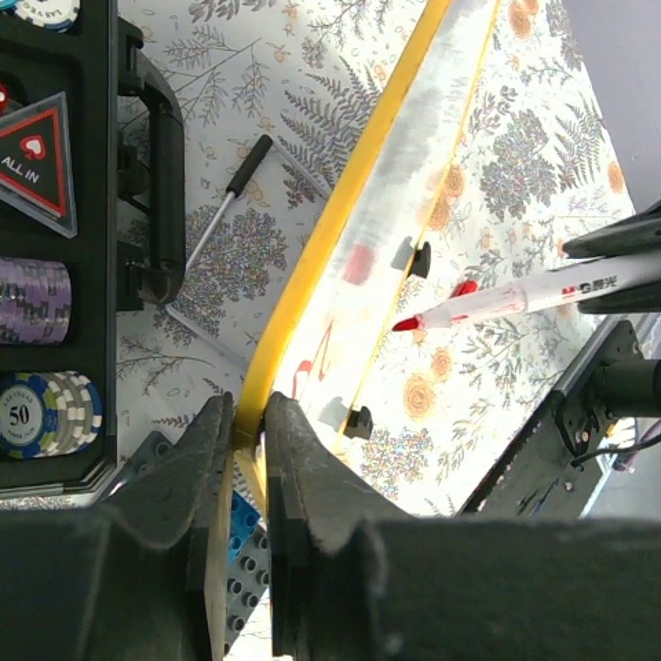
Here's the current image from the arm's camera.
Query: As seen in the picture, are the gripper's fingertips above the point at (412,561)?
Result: Yes.
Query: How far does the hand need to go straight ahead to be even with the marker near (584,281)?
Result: About 1.2 in.
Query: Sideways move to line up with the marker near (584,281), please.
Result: Right: 3.5 in.
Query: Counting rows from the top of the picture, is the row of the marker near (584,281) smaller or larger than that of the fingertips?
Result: Smaller.
